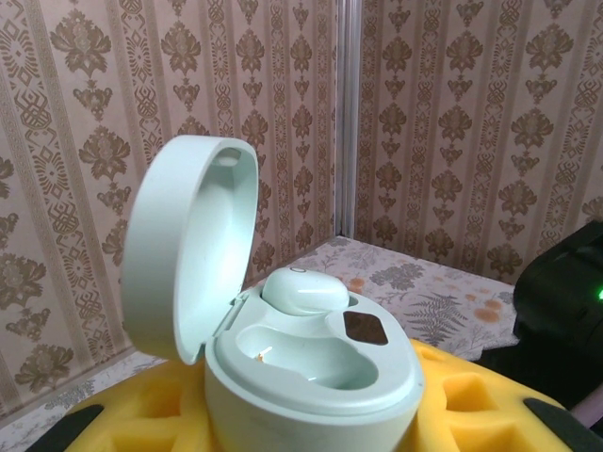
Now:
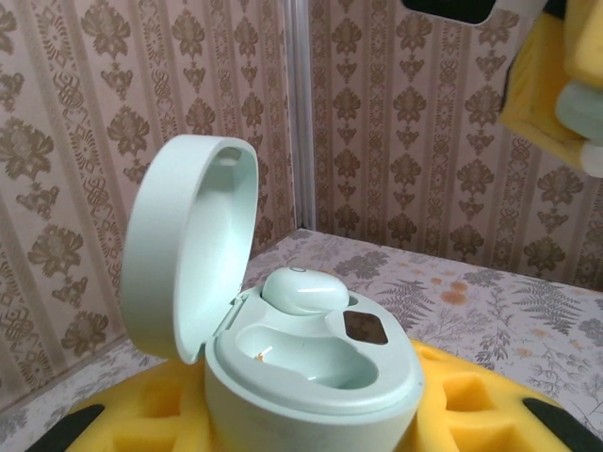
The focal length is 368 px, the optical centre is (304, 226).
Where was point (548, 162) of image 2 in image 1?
[595, 188]
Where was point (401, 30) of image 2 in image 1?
[451, 51]
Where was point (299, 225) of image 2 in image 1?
[337, 232]
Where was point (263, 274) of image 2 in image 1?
hidden
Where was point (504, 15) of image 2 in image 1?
[558, 40]
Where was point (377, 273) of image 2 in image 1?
[412, 285]
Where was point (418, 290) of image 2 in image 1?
[452, 305]
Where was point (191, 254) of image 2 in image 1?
moved
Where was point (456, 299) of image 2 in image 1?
[489, 317]
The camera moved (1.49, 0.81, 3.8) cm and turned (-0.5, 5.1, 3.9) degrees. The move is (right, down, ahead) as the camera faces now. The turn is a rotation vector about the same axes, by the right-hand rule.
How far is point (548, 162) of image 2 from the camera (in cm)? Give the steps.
In image 1: (595, 188)
Lens distortion: small
Corrected for the turn = (595, 188) rotated by (0.5, -5.1, -3.9) degrees = (542, 170)
Disparity in y = 170 - 162 = 8 px, too small to triangulate
Depth by eye ≈ 64.1 cm
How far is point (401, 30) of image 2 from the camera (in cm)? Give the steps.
In image 1: (451, 51)
Lens distortion: small
Corrected for the turn = (451, 51) rotated by (0.5, -5.1, -3.9) degrees = (403, 44)
Disparity in y = 44 - 30 = 14 px
Pixels from centre = 44 - 226 = -182 px
Depth = (focal length × move down - pixels from centre × move ahead) / disparity = (368 × 0.81 - (-182) × 3.8) / 14 = (298.08 - (-691.6)) / 14 = 989.68 / 14 = 70.7 cm
